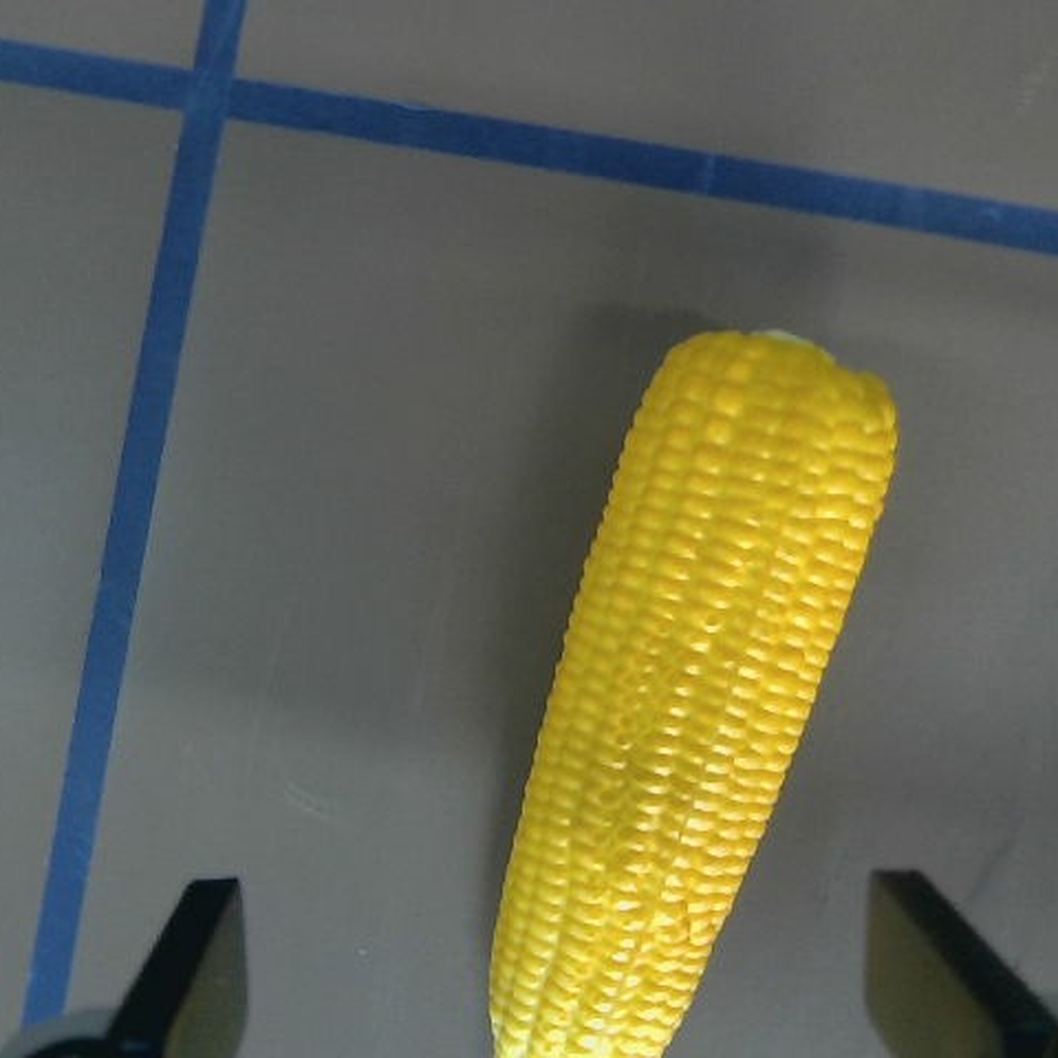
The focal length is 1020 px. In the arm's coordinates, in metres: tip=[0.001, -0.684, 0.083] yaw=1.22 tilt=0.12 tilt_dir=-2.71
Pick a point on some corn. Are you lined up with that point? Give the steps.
Corn: at (752, 479)
Where the gripper would land: (547, 822)
Error right in the picture ~ 0.038 m
Error up in the picture ~ 0.066 m
Picture right, in the arm's axes = (cos(yaw), sin(yaw)) = (cos(1.22), sin(1.22)) = (0.344, 0.939)
Picture up, in the arm's axes = (-sin(yaw), cos(yaw)) = (-0.939, 0.344)
Move = error right * picture right + error up * picture up = 0.038 * (0.344, 0.939) + 0.066 * (-0.939, 0.344) = (-0.049, 0.058) m
Goal = tip + move = (0.001, -0.684) + (-0.049, 0.058) = (-0.048, -0.626) m
Distance to move = sqrt((-0.049)**2 + 0.058**2) = 0.076 m
Lined up (within 0.02 m)? 0.076 >= 0.02, so no
